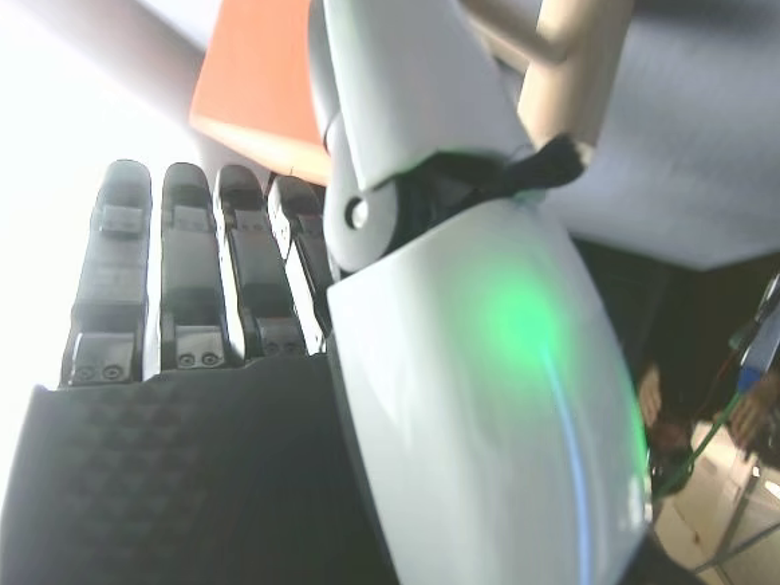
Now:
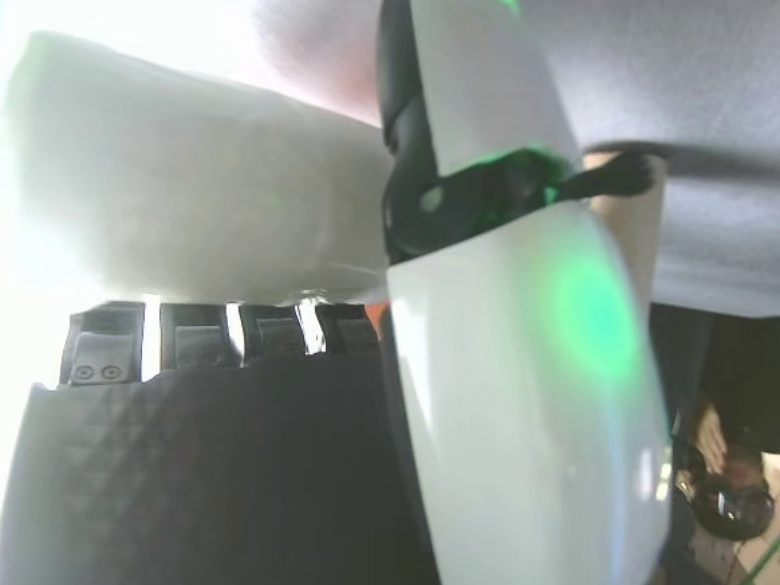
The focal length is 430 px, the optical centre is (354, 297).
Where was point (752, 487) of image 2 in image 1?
[678, 449]
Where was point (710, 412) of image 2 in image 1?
[652, 372]
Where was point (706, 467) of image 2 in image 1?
hidden
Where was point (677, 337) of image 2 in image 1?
[634, 297]
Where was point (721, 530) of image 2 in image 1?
hidden
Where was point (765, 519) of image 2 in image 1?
[684, 479]
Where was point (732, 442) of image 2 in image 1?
[667, 405]
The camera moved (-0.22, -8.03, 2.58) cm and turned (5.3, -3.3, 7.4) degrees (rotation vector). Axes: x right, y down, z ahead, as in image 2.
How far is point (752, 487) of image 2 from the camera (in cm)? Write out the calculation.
Match in image 1: (678, 449)
Lens distortion: too large to triangulate
Depth ≈ 93.6 cm
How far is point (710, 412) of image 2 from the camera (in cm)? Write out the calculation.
Match in image 1: (652, 372)
Lens distortion: too large to triangulate
Depth ≈ 85.1 cm
